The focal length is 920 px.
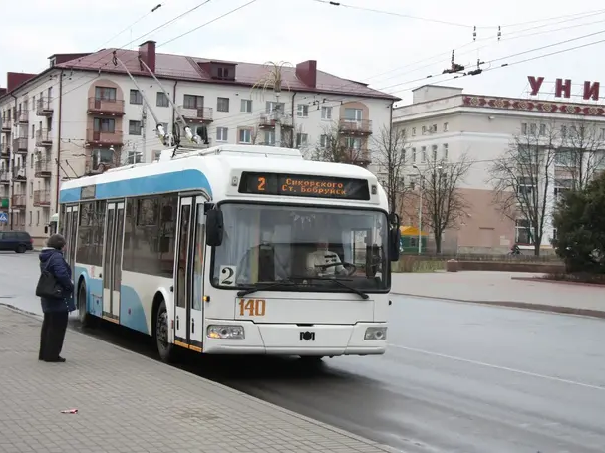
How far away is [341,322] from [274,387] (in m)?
1.14

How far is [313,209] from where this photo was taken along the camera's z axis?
1147 centimetres

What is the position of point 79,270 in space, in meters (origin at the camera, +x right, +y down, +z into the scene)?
(-4.33, 0.85, 17.79)

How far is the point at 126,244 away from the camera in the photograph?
48.6ft

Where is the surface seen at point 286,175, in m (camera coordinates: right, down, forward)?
(-0.20, -0.64, 11.51)

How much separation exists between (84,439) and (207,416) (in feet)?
4.56

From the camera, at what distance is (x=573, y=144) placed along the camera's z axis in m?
72.9

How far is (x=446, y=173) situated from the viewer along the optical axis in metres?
79.0

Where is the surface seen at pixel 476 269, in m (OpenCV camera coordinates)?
(10.53, 2.59, 55.43)

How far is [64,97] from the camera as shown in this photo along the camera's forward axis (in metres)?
76.7

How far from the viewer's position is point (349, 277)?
11409mm

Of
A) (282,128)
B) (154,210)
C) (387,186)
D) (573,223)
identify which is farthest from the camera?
(387,186)

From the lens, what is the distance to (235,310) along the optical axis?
11.0m

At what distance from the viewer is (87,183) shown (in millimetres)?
17714

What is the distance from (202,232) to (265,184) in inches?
39.5

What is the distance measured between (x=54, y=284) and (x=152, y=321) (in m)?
2.18

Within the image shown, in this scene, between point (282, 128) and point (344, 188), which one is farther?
point (282, 128)

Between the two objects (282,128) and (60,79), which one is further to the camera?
(60,79)

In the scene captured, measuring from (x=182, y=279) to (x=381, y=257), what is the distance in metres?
2.60

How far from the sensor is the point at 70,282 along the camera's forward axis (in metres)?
11.4

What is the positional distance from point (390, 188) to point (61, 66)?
29638 mm

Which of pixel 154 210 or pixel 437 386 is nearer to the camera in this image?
pixel 437 386

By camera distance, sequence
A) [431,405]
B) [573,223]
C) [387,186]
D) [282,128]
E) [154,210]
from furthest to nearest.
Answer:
[387,186] > [282,128] > [573,223] > [154,210] > [431,405]
